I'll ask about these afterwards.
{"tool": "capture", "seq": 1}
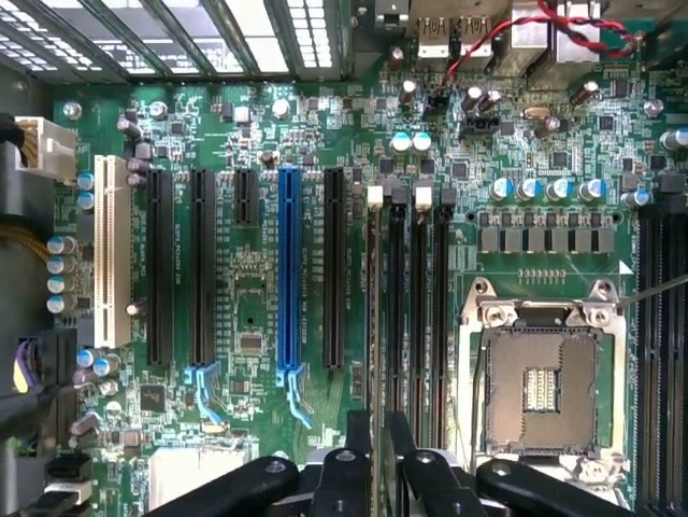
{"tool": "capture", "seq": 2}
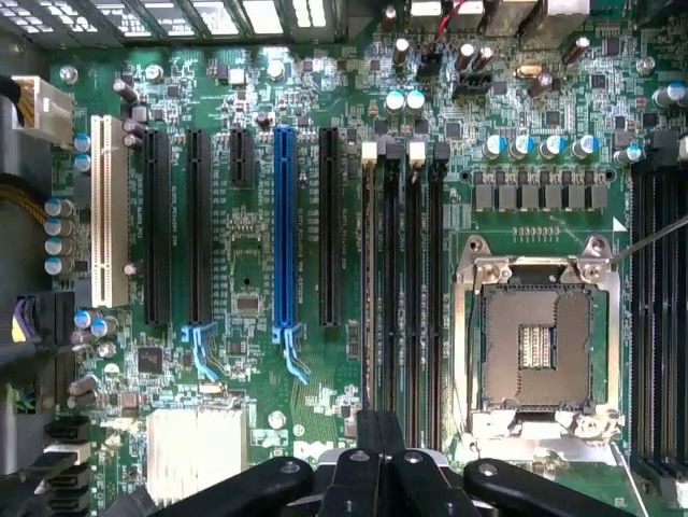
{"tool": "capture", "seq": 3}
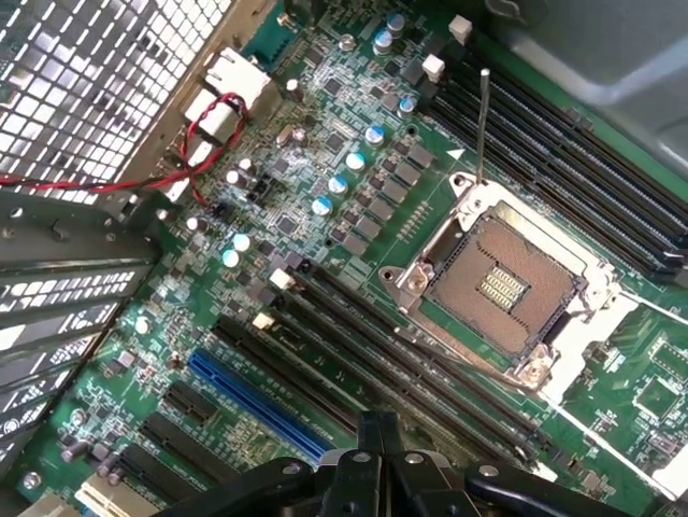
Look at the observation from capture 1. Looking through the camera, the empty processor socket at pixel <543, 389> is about 7.7 in away.
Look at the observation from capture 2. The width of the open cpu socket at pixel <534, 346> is 3.0 in.
